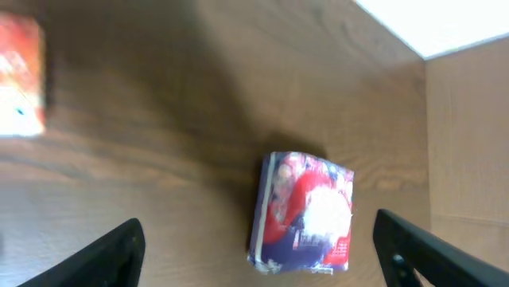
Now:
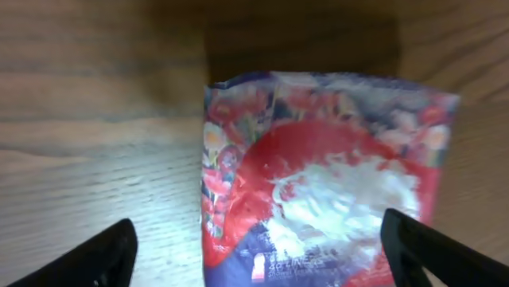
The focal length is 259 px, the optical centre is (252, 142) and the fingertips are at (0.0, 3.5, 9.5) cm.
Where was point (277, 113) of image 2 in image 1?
[307, 165]
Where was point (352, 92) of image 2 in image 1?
[326, 162]
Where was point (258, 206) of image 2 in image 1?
[300, 204]
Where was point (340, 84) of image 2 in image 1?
[322, 159]
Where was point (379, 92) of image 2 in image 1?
[333, 165]
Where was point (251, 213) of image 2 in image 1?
[297, 208]
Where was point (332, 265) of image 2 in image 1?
[320, 244]
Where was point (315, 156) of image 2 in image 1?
[318, 185]
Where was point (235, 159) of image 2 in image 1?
[293, 181]
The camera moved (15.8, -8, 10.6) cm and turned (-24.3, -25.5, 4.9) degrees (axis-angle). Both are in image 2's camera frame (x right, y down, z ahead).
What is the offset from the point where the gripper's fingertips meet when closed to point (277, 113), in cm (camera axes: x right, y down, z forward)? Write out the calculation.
Same point in image 1: (307, 165)
Lens distortion: small
With the camera's turn undone = (307, 165) rotated by (24.3, 25.5, -4.9) degrees = (459, 28)
Disparity in x = 459 - 277 = 182 px
Pixels from centre = 459 - 252 = 207 px
Depth = (focal length * move right - pixels from centre * move ahead) / disparity = (259 * 15.8 - 207 * 10.6) / 182 = (4092.2 - 2194.2) / 182 = 1898 / 182 = 10.4 cm
Right of the camera = (x - centre x) * depth / focal length = (277 - 252) * 10.4 / 259 = 1.0 cm
Down from the camera = (y - centre y) * depth / focal length = (113 - 142) * 10.4 / 259 = -1.2 cm
From the fingertips = (right, down, depth) - fingertips = (1.0, -1.2, 10.4) - (0.0, 3.5, 9.5) = (1.0, -4.7, 0.9) cm
Between the fingers? no
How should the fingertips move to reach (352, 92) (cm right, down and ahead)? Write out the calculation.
Same point in image 1: (326, 162)
Lens distortion: small
With the camera's turn undone = (326, 162) rotated by (24.3, 25.5, -4.9) degrees = (492, 19)
Disparity in x = 492 - 352 = 140 px
Pixels from centre = 492 - 252 = 240 px
Depth = (focal length * move right - pixels from centre * move ahead) / disparity = (259 * 15.8 - 240 * 10.6) / 140 = (4092.2 - 2544) / 140 = 1548.2 / 140 = 11.1 cm
Right of the camera = (x - centre x) * depth / focal length = (352 - 252) * 11.1 / 259 = 4.3 cm
Down from the camera = (y - centre y) * depth / focal length = (92 - 142) * 11.1 / 259 = -2.1 cm
From the fingertips = (right, down, depth) - fingertips = (4.3, -2.1, 11.1) - (0.0, 3.5, 9.5) = (4.3, -5.6, 1.6) cm
Between the fingers? no
